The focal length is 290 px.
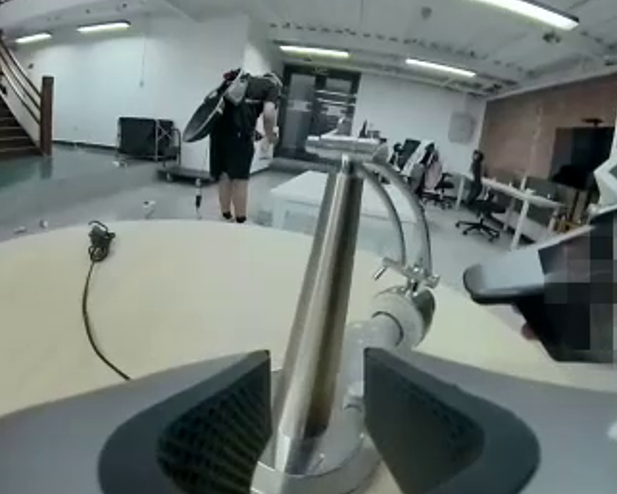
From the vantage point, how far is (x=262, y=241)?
0.684m

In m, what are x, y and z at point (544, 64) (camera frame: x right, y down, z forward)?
(3.791, -2.836, 3.270)

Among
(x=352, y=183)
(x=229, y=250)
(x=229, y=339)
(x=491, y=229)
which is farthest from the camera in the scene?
(x=491, y=229)

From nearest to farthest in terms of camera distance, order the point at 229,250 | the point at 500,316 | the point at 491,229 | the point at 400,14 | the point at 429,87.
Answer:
the point at 229,250 → the point at 500,316 → the point at 400,14 → the point at 491,229 → the point at 429,87

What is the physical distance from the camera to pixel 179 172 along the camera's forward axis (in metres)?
4.263

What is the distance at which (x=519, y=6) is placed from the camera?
5.464 feet

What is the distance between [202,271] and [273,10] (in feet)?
15.685

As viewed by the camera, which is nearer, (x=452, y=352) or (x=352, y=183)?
(x=352, y=183)

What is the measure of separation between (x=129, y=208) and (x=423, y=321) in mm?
3410

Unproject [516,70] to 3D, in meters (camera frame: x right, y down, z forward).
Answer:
(3.723, -3.091, 3.905)

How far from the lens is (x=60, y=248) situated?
0.459 m

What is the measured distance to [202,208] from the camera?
3268 millimetres

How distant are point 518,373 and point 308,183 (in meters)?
1.225

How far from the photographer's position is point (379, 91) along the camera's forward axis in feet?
14.929

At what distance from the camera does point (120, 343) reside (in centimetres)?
30.6

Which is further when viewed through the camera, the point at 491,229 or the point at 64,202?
the point at 491,229

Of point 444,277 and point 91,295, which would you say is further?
point 444,277

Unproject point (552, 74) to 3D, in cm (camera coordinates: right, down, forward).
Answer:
(383.3, -262.3, 320.3)

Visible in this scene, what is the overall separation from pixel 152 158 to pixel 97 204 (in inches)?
63.18

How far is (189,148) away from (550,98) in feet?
19.648

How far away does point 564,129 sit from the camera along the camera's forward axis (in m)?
2.706

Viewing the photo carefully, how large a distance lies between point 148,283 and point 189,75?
4.948m

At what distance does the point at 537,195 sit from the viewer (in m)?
3.565
